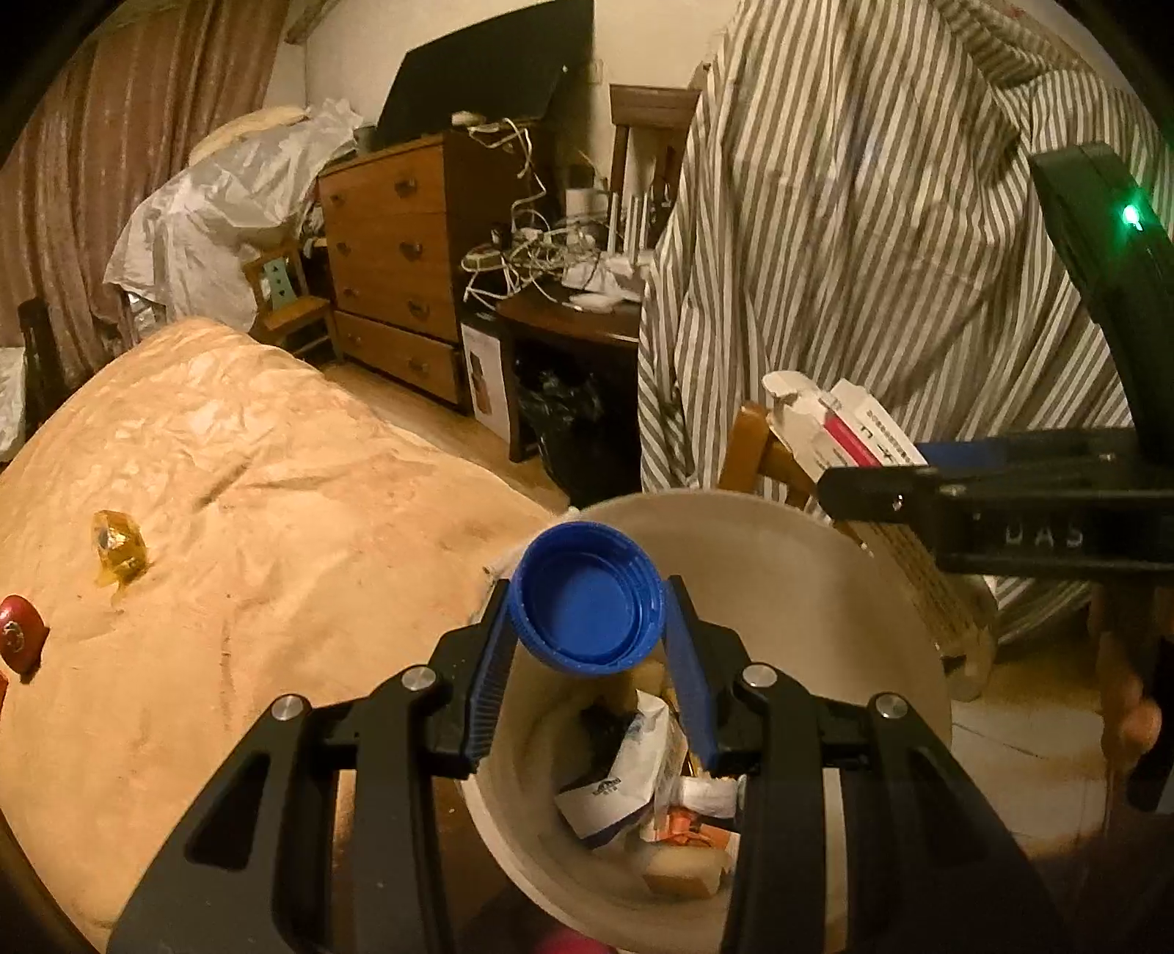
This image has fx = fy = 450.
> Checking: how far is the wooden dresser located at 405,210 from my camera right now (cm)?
97.3cm
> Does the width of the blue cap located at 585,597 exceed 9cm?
no
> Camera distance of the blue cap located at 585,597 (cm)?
11.8cm
